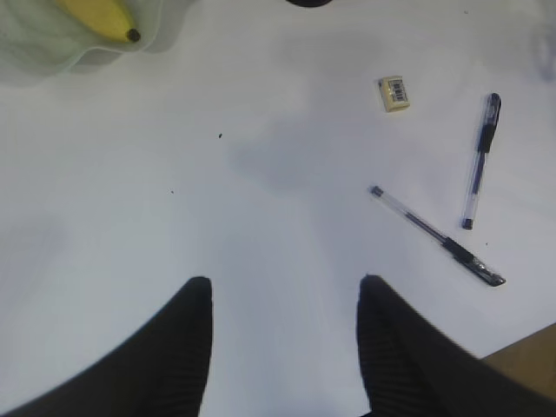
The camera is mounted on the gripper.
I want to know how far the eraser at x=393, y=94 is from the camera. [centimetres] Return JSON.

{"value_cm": 41.8}

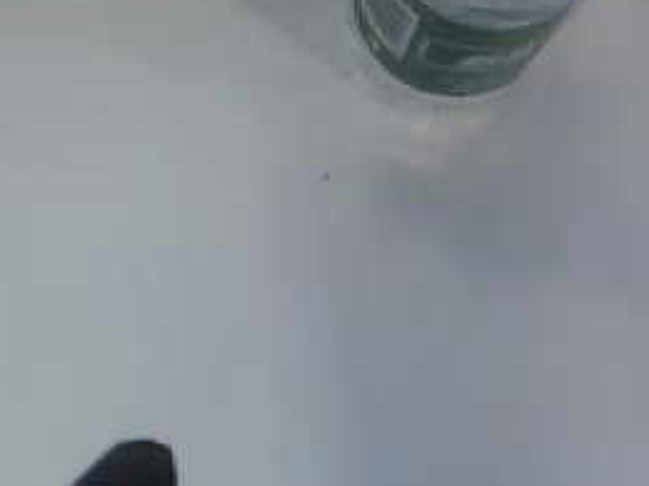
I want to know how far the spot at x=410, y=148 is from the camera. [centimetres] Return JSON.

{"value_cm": 37.7}

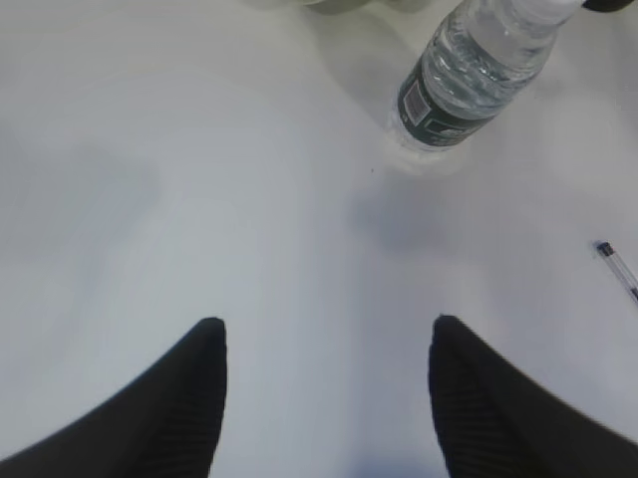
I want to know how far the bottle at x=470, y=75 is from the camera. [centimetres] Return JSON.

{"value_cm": 26.2}

